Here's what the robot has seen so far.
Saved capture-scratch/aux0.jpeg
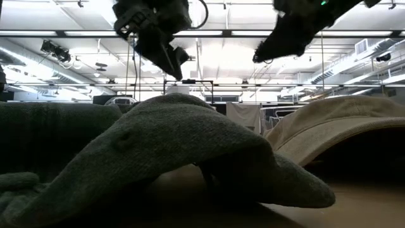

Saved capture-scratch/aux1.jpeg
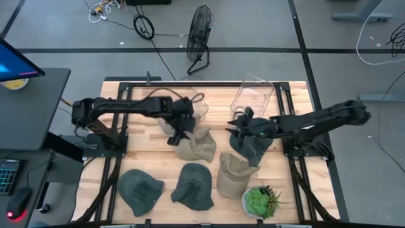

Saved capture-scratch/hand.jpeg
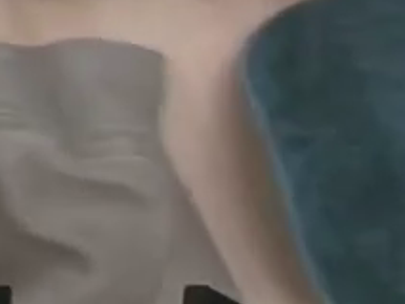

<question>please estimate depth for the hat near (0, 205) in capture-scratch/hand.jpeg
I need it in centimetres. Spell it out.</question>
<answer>twenty centimetres</answer>
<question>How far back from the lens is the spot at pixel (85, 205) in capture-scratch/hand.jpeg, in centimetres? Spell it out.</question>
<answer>twenty-one centimetres</answer>
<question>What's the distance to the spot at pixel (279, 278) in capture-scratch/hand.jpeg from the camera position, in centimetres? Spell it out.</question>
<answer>twenty-seven centimetres</answer>
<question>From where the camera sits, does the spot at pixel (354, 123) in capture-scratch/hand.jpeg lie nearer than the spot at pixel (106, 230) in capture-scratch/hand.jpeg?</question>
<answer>no</answer>
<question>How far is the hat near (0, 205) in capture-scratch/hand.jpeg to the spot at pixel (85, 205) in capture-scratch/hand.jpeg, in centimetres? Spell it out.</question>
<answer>three centimetres</answer>
